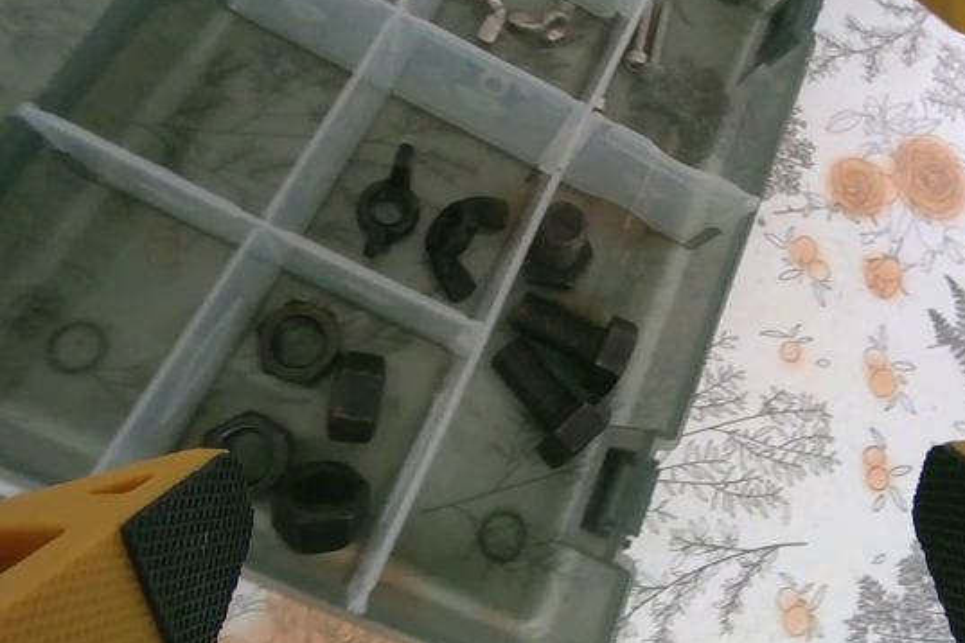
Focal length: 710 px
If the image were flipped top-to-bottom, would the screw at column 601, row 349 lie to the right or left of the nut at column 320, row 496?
right

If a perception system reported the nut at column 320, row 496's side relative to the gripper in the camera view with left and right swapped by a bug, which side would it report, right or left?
right

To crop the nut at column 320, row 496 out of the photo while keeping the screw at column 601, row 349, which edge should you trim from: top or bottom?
bottom

